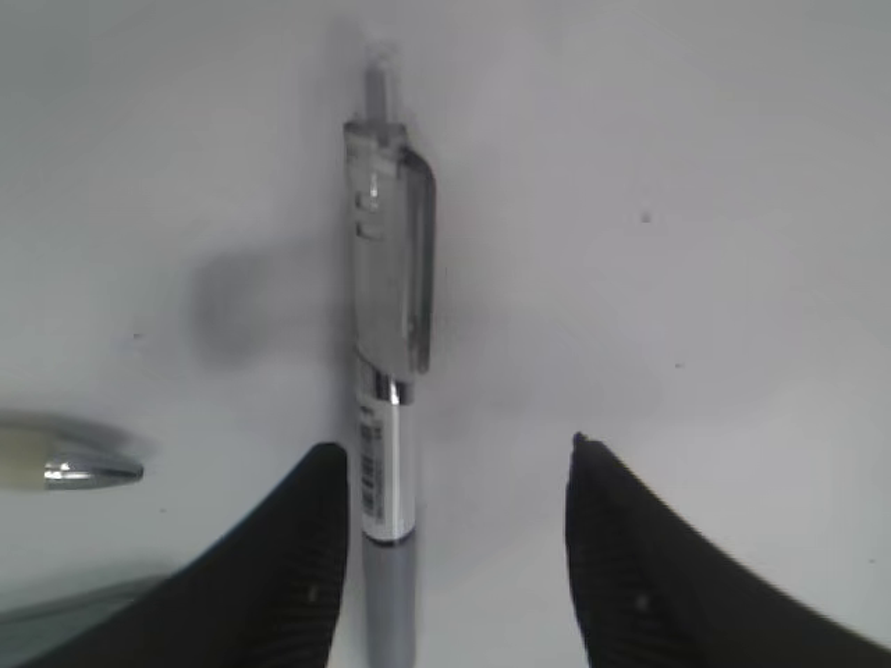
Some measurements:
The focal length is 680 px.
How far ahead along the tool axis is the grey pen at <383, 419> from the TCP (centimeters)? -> It's 1.6cm.
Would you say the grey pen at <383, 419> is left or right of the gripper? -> That's left.
